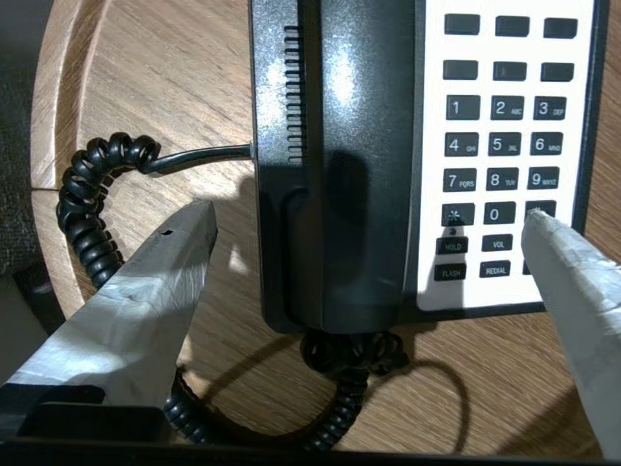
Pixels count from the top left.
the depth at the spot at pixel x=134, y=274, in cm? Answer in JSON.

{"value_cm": 11.4}

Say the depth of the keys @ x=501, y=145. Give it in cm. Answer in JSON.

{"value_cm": 17.0}

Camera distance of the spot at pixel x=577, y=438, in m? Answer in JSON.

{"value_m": 0.248}

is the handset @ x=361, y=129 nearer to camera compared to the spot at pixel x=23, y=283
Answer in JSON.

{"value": true}

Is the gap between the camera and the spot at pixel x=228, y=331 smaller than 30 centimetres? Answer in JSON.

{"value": true}

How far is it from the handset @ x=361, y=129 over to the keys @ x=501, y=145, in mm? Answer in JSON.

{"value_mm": 69}

